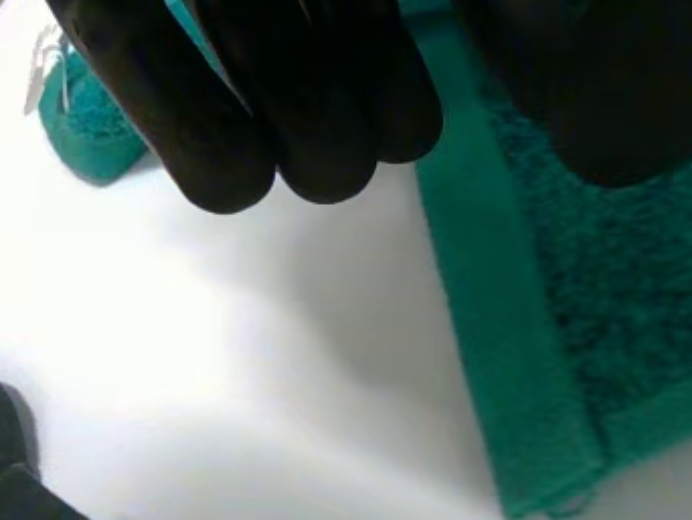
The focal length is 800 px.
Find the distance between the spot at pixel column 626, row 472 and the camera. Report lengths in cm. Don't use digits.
ten centimetres
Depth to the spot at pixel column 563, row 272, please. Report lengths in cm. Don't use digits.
twelve centimetres
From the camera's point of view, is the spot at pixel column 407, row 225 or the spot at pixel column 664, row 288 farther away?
the spot at pixel column 407, row 225
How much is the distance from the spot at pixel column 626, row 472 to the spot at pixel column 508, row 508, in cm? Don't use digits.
two centimetres
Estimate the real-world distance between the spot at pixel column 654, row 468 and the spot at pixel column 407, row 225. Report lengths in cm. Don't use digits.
seven centimetres
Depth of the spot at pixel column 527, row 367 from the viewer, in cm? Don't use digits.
twelve centimetres
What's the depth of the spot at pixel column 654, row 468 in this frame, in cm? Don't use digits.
ten centimetres
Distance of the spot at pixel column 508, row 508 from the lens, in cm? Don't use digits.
eleven centimetres
